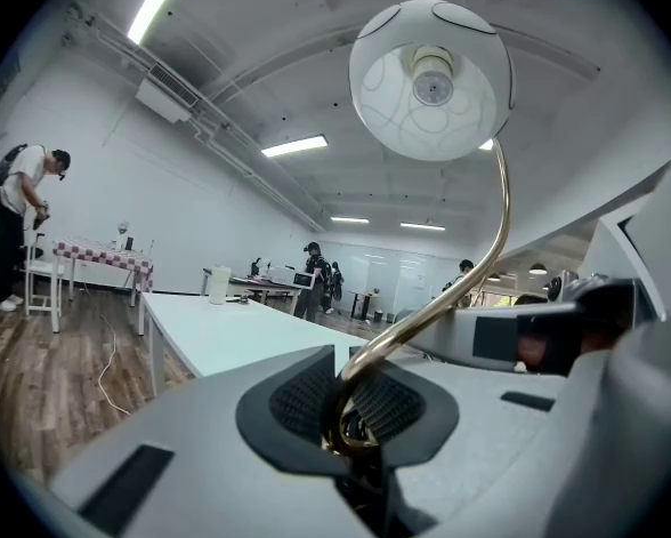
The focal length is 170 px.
**Question:** I want to know how far the surface at [223, 246] is from the camera.
(A) 3.23 meters
(B) 2.06 meters
**Answer:** (A)

**Question:** I want to know how far the surface at [445, 259] is from the camera.
(A) 4.75 meters
(B) 10.11 meters
**Answer:** (A)

**Question:** I want to know how far the long white table at [231, 329] is from the camera.
(A) 0.51 meters
(B) 0.24 meters
(C) 0.11 meters
**Answer:** (A)

**Question:** I want to know how far the surface at [306, 245] is from the camera.
(A) 2.90 meters
(B) 25.91 meters
(C) 12.49 meters
(D) 6.02 meters
**Answer:** (D)

**Question:** I want to know how far the surface at [203, 200] is from the camera.
(A) 12.31 meters
(B) 2.64 meters
(C) 5.70 meters
(D) 1.22 meters
**Answer:** (B)

**Question:** I want to know how far the surface at [250, 125] is from the camera.
(A) 5.13 meters
(B) 2.55 meters
(C) 0.63 meters
(D) 1.27 meters
**Answer:** (B)

**Question:** Under 9 meters from the camera, the surface at [323, 216]?
(A) No
(B) Yes
**Answer:** (B)

